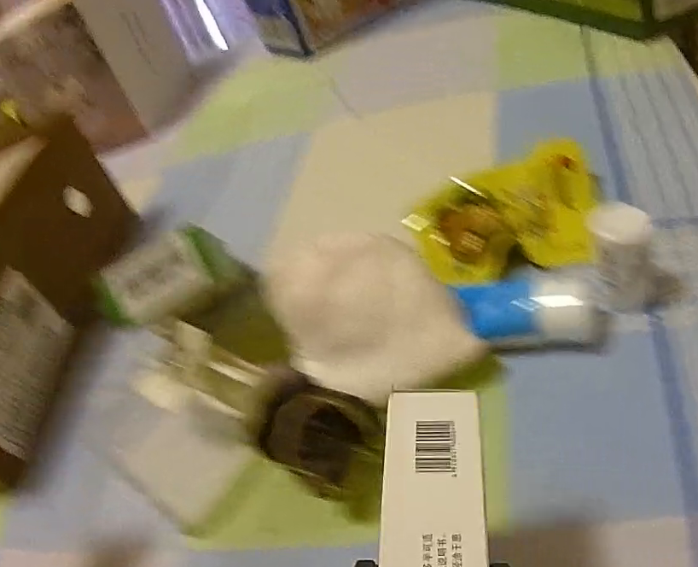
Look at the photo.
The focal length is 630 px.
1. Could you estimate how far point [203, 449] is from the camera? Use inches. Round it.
I'd say 12 inches.
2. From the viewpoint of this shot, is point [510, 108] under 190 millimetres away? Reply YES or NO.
NO
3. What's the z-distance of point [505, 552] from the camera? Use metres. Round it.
About 0.22 metres from the camera.
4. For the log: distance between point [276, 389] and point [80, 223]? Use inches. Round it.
Roughly 10 inches in a straight line.
